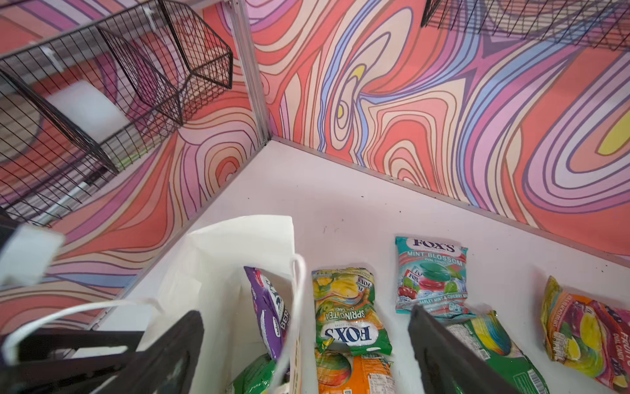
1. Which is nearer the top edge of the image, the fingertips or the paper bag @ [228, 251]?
The paper bag @ [228, 251] is closer to the top edge than the fingertips.
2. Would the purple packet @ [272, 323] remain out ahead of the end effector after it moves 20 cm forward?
nope
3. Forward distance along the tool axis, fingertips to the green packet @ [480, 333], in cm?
Around 16.4 cm to go.
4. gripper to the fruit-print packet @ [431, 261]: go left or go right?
From what I can see, right.
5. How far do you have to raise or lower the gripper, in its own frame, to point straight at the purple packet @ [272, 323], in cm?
It's 17.7 cm down in the gripper's frame.
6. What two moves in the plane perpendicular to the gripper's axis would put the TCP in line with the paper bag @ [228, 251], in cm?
Move 8.8 cm left and 9.1 cm down.
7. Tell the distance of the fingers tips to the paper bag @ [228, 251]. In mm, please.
199 mm in a straight line.
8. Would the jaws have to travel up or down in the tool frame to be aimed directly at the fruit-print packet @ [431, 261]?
The gripper should go down.
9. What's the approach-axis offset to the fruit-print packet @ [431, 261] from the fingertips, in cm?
26.2 cm from the fingertips.
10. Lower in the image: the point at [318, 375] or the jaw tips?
The point at [318, 375] is lower in the image.
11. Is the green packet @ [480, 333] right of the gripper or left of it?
Right, no doubt.
